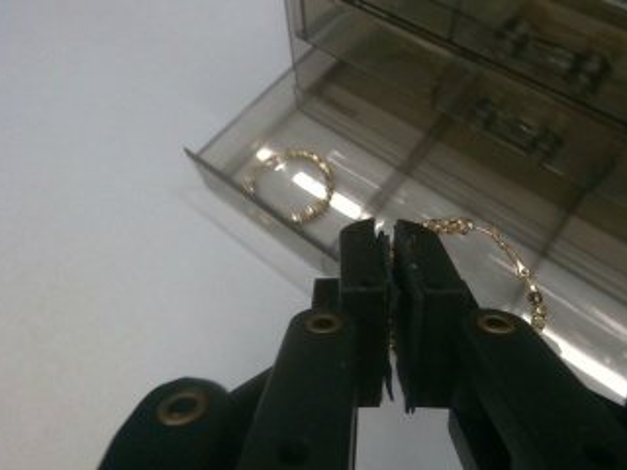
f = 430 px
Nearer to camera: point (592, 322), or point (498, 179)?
point (592, 322)
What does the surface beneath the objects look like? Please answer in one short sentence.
The surface is plain, smooth and whitish.
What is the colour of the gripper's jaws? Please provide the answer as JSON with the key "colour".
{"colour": "black"}
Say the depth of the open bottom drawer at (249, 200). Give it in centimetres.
18.0
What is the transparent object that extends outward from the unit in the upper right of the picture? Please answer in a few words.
An open clear plastic drawer
